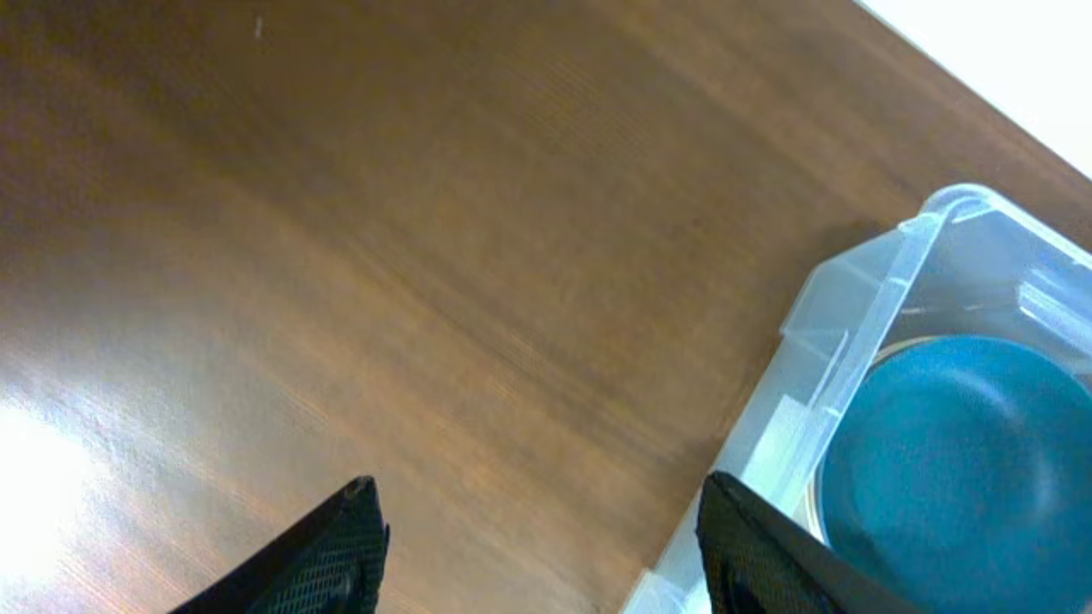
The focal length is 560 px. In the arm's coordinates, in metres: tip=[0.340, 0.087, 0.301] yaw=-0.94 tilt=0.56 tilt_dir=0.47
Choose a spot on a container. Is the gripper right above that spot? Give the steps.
Container: pixel (973, 272)
Where the gripper would land: (504, 397)
Error right in the image ~ 0.302 m
Error up in the image ~ 0.086 m
Image right, in the arm's axes = (cos(yaw), sin(yaw)) = (cos(-0.94), sin(-0.94)) = (0.590, -0.808)
Image up, in the arm's axes = (-sin(yaw), cos(yaw)) = (0.808, 0.590)
Move = error right * image right + error up * image up = 0.302 * (0.590, -0.808) + 0.086 * (0.808, 0.590) = (0.248, -0.193) m
Target = tip + move = (0.340, 0.087) + (0.248, -0.193) = (0.588, -0.106) m
Length of the move = sqrt(0.248**2 + (-0.193)**2) = 0.314 m
Lined up (within 0.02 m)? 0.314 >= 0.02, so no
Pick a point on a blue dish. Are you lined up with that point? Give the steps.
Blue dish: pixel (952, 486)
Where the gripper would land: (504, 397)
Error right in the image ~ 0.330 m
Error up in the image ~ -0.064 m
Image right, in the arm's axes = (cos(yaw), sin(yaw)) = (cos(-0.94), sin(-0.94)) = (0.590, -0.808)
Image up, in the arm's axes = (-sin(yaw), cos(yaw)) = (0.808, 0.590)
Move = error right * image right + error up * image up = 0.330 * (0.590, -0.808) + (-0.064) * (0.808, 0.590) = (0.143, -0.304) m
Target = tip + move = (0.340, 0.087) + (0.143, -0.304) = (0.483, -0.217) m
Length of the move = sqrt(0.143**2 + (-0.304)**2) = 0.336 m
Lined up (within 0.02 m)? 0.336 >= 0.02, so no
